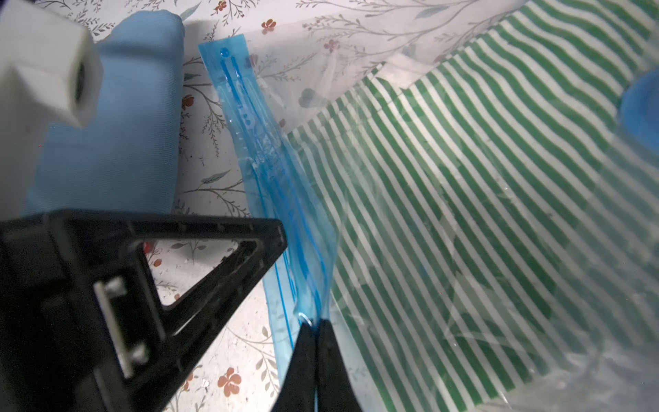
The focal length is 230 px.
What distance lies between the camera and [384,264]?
6.08 inches

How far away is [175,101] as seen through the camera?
192 mm

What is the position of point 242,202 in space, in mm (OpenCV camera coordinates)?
(-65, 0, 191)

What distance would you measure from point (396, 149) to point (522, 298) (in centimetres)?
11.3

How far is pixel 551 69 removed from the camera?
15.1 centimetres

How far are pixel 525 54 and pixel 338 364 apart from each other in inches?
8.60

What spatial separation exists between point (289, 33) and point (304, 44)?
0.075 feet

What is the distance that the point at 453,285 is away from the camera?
0.468ft

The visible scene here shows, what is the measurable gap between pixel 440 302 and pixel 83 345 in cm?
16.2

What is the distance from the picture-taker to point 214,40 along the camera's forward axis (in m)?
0.24

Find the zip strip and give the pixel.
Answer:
[270, 160]

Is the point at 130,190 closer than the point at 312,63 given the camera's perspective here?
Yes

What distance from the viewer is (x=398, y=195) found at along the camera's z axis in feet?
0.52

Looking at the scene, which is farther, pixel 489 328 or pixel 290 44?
pixel 290 44

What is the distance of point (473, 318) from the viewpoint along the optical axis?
5.41 inches

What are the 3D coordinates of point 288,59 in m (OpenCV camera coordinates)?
(-0.030, -0.128, 0.220)

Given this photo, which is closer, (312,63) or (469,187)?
(469,187)

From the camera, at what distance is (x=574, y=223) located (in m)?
0.13
